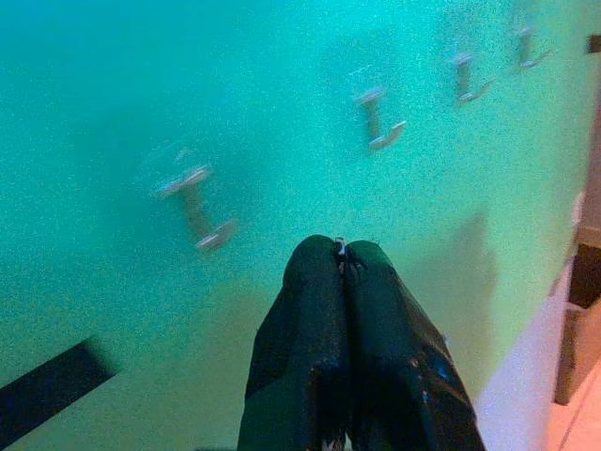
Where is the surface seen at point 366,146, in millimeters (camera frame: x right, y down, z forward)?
(29, -37, 176)

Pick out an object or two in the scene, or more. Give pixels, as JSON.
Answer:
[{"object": "key ring", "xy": [338, 246]}]

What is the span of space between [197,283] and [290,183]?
0.051 metres

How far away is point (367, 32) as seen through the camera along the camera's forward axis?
0.159 meters

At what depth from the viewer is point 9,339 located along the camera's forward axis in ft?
0.343

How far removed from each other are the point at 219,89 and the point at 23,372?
10.2 centimetres

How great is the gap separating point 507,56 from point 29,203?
0.278 meters

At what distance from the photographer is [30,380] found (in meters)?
0.110

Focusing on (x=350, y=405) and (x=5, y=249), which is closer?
(x=350, y=405)

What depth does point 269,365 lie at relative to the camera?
0.062m

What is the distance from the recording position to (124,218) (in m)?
0.113

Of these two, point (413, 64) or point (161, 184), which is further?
point (413, 64)

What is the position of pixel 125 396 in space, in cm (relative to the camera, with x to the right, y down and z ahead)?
(-6.0, 5.7, 12.8)

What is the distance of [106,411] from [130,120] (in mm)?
94

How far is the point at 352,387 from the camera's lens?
6.3 cm

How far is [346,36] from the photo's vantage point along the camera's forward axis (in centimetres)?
15.2

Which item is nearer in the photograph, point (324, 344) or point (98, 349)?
point (324, 344)

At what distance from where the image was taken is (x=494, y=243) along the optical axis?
0.312 meters
